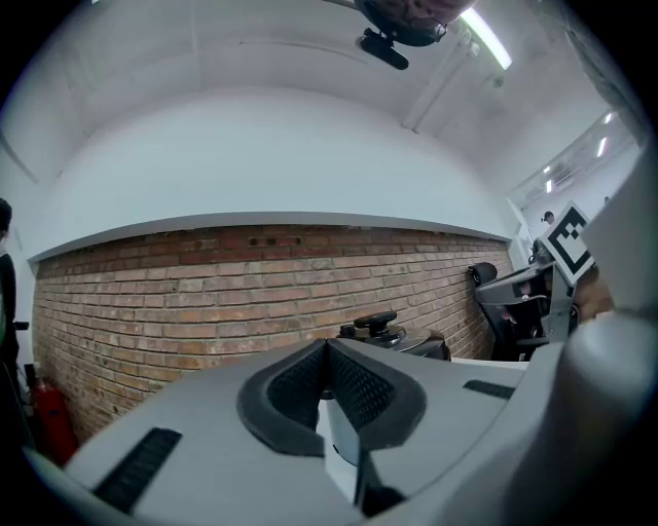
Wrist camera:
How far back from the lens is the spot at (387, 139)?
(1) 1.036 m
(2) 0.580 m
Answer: (1) 1.036 m
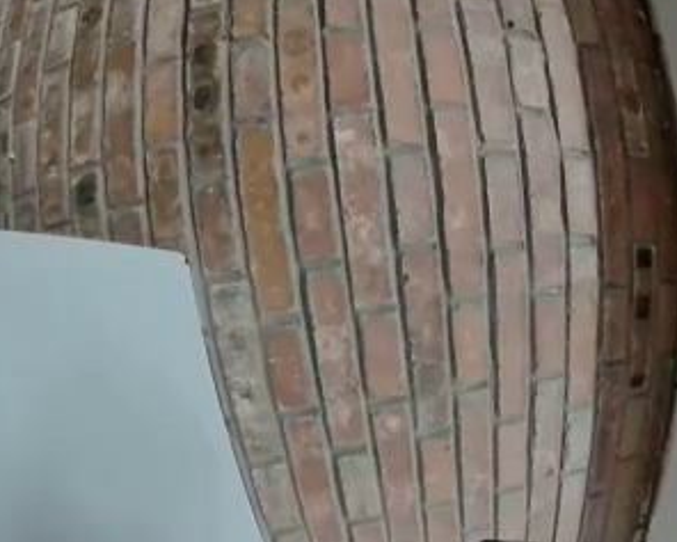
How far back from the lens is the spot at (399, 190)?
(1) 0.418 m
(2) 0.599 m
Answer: (1) 0.418 m
